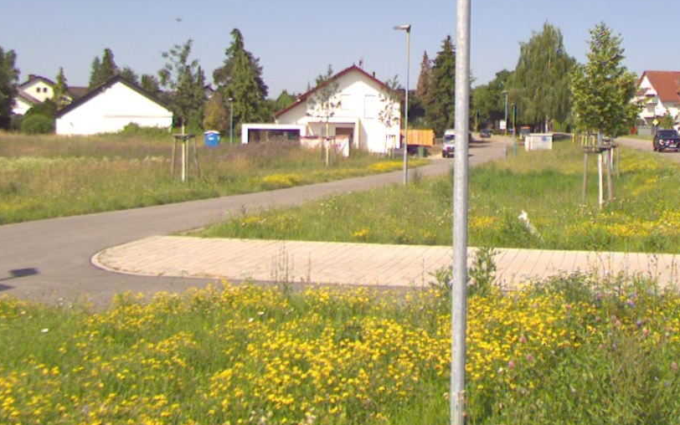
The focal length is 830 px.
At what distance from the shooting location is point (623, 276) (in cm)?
929

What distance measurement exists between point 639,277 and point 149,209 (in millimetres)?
11805

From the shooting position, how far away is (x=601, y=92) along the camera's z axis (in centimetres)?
1960

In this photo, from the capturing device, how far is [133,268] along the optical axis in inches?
417

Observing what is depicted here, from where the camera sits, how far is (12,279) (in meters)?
10.1

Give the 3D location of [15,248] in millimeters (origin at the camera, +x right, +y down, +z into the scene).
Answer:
(-4596, 481, 12195)

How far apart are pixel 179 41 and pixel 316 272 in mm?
18217

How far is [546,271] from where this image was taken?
9691 mm

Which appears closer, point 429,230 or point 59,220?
point 429,230

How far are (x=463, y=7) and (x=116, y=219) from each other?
1339 centimetres

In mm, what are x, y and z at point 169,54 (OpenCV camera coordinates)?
(-5381, -4827, 26336)

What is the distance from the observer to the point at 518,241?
11.9m

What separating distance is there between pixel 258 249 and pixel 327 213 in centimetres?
406

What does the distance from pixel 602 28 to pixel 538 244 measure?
374 inches

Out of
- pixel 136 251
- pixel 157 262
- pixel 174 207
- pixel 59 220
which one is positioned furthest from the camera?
pixel 174 207

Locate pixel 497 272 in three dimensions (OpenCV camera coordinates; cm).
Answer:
(185, 67, 973)

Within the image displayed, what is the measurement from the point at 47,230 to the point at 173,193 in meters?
8.14

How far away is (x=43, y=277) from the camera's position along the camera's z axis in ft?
33.5

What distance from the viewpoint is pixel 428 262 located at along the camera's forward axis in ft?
34.9

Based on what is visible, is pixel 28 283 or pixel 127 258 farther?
pixel 127 258

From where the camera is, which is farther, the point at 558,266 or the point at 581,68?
the point at 581,68

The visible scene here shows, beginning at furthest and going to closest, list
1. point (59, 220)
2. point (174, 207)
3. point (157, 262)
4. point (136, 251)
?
point (174, 207)
point (59, 220)
point (136, 251)
point (157, 262)

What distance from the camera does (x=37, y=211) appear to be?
1717 cm
